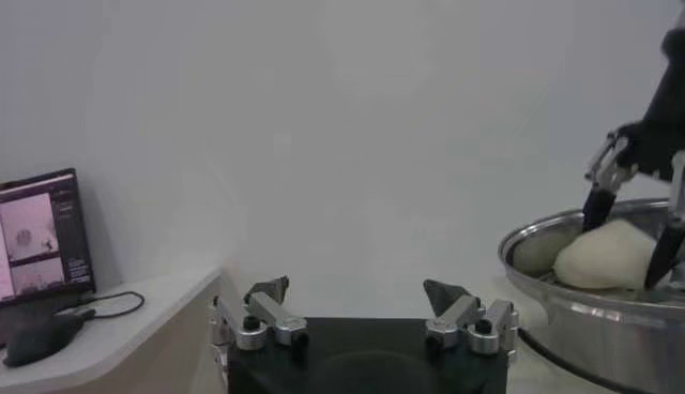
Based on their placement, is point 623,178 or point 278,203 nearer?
point 623,178

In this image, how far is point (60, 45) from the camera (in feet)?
2.249

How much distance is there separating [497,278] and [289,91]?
0.536m

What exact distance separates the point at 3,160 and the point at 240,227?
0.508 meters

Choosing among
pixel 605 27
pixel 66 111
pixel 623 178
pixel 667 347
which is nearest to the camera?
pixel 667 347

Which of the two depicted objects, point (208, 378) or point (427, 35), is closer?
point (427, 35)

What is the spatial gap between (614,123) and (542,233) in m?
0.369

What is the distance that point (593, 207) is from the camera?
365 millimetres

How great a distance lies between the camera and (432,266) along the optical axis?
68.9 centimetres

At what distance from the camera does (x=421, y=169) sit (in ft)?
2.204

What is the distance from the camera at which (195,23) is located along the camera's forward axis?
66.5 cm

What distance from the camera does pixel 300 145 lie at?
2.228 feet

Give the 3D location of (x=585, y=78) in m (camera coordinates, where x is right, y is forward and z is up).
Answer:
(0.445, 0.639, 0.226)

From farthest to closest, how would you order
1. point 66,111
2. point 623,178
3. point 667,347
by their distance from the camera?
point 66,111
point 623,178
point 667,347

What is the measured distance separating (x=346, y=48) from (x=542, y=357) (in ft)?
1.874

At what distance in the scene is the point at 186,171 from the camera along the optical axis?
0.698 meters

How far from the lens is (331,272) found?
27.66 inches

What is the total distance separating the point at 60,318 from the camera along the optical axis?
49.0 centimetres

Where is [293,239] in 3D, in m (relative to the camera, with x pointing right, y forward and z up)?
(-0.097, 0.701, -0.072)

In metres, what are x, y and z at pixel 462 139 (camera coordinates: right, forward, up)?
(0.226, 0.662, 0.118)

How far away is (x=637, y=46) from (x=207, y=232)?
87.5 centimetres

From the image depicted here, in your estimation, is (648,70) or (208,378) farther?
(208,378)

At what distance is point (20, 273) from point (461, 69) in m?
0.928
